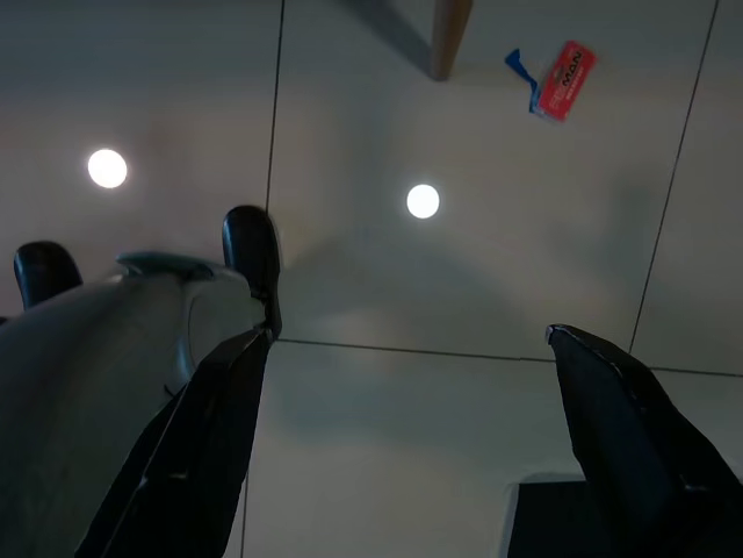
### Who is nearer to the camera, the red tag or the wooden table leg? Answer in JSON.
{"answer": "wooden table leg"}

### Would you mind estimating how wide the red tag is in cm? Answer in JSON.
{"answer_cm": 4.5}

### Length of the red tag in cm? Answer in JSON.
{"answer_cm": 9.8}

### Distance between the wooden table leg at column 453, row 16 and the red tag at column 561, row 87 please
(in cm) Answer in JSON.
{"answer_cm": 26.7}

